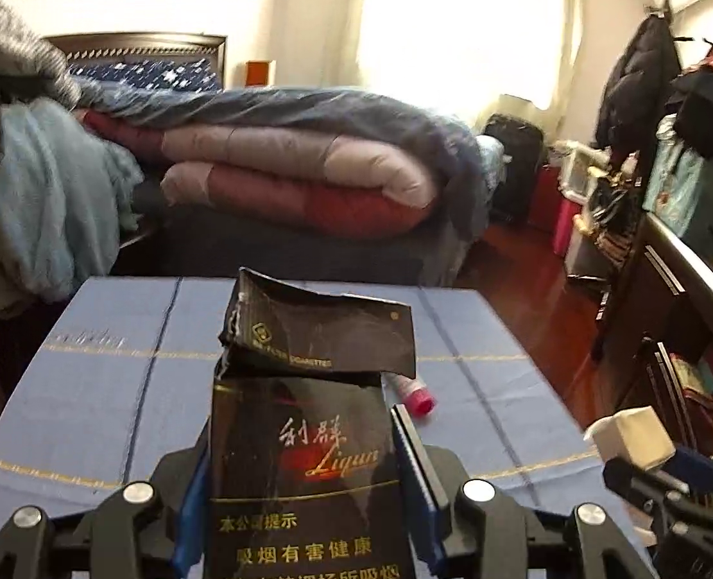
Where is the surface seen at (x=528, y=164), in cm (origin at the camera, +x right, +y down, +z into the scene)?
(124.4, -89.7, 253.9)

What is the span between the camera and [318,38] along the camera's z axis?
292.3 cm

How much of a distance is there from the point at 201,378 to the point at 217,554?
0.304 m

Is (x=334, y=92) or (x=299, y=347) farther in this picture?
(x=334, y=92)

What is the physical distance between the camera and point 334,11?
2.771 m

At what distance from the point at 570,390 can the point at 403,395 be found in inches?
46.29

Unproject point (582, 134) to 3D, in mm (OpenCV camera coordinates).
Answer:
(1766, -1204, 2514)

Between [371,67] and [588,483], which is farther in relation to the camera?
[371,67]

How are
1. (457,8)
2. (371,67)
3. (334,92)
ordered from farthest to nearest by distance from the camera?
1. (371,67)
2. (457,8)
3. (334,92)

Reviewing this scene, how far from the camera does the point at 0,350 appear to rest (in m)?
0.532

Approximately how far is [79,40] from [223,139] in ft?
5.935

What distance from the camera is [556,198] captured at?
2.552 meters

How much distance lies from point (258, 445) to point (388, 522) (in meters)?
0.037

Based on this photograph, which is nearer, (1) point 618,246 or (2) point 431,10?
(1) point 618,246

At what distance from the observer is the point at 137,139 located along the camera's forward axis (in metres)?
0.792

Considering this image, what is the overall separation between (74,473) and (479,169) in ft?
2.204

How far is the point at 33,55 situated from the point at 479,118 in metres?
2.994

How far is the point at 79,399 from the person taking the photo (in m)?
0.288

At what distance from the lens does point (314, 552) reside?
0.074 metres

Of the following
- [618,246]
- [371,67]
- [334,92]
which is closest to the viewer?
[334,92]

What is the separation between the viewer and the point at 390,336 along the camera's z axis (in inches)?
4.50

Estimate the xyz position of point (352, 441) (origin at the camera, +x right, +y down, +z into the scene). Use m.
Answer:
(0.000, 0.038, 0.093)

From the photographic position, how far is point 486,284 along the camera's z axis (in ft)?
5.968
